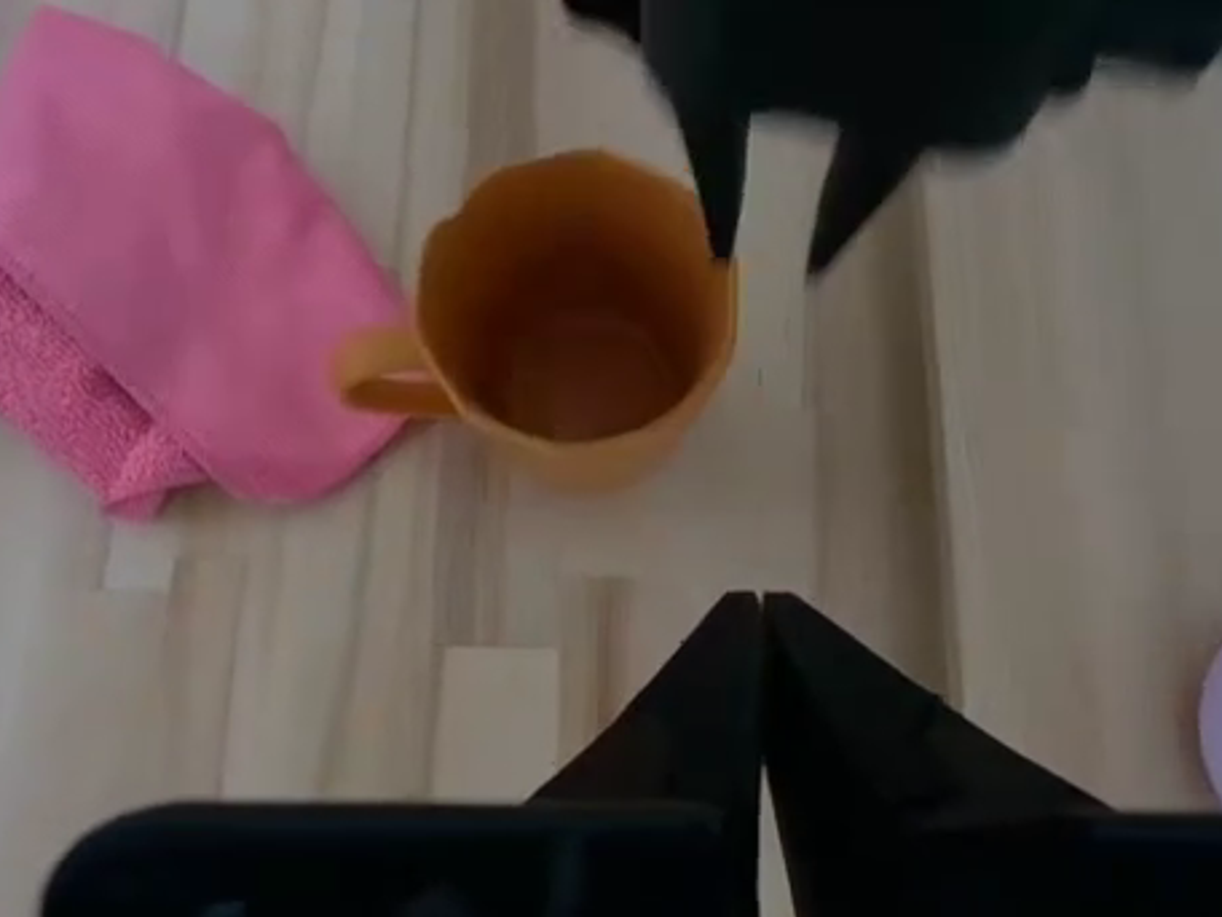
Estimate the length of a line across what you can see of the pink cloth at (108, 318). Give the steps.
Physical span ≈ 13.7 cm
Endpoints: (25, 428), (261, 116)
Span in the image = √((261 − 25)² + (428 − 116)²) = 391 px
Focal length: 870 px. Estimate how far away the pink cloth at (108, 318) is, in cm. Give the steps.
Depth = focal length × physical span / span in the image = 870 × 13.7 / 391 = 30.5 cm
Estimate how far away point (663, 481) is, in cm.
33.0
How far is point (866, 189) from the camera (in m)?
0.187
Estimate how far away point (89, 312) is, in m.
0.290
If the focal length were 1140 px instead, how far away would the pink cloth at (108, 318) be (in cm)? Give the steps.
Depth = focal length × physical span / span in the image = 1140 × 13.7 / 391 = 39.9 cm
